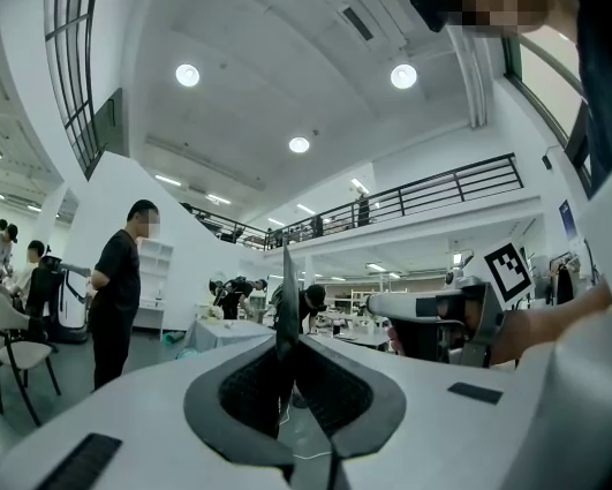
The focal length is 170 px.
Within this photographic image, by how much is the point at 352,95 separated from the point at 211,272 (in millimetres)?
6491

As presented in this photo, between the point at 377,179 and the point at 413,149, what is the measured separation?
1425mm

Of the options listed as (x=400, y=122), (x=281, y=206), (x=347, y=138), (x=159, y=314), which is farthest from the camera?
(x=281, y=206)

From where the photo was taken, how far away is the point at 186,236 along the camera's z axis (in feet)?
12.52

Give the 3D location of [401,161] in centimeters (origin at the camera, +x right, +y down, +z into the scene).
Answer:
(286.8, -246.1, 467.6)

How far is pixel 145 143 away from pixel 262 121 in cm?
515.3

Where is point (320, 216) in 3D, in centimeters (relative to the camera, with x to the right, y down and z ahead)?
(58.4, -111.4, 671.2)

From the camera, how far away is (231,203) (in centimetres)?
979.6

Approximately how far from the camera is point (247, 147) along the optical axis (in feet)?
19.84

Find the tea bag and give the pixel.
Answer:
(286, 295)

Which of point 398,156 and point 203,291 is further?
point 398,156

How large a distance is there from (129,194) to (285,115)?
4.96 meters

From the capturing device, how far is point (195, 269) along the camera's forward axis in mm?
3938

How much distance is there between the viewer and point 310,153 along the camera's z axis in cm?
641.6

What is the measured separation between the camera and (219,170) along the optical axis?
705.1 centimetres

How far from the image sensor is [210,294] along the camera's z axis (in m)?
4.19

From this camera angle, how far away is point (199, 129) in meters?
4.98

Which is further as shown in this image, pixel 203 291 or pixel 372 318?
pixel 203 291
